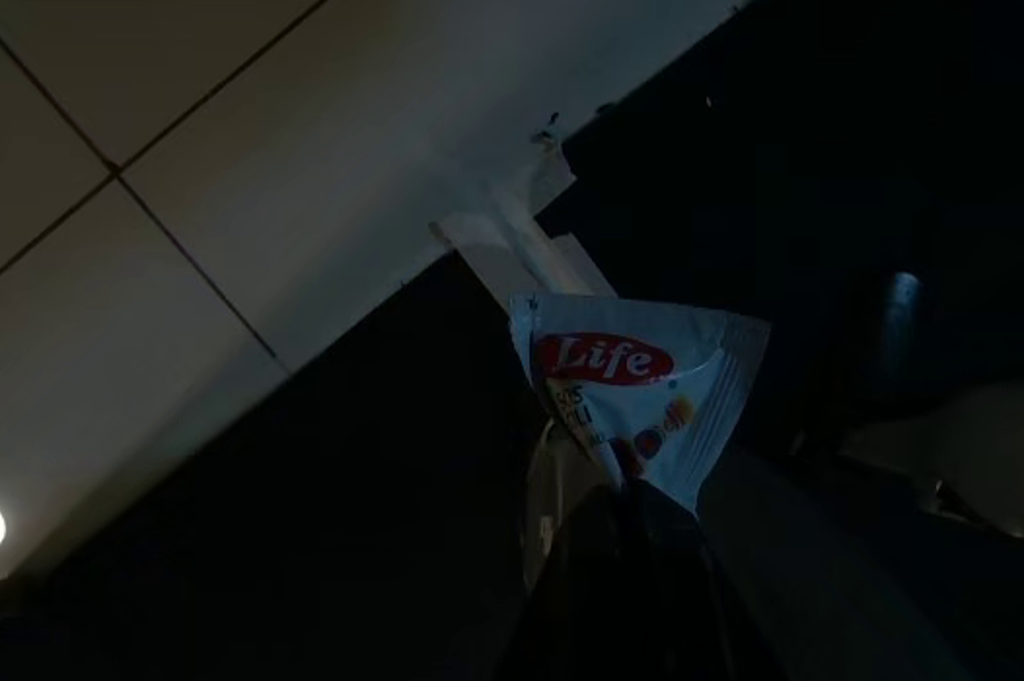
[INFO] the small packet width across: 3.9 cm
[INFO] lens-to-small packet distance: 11.8 cm
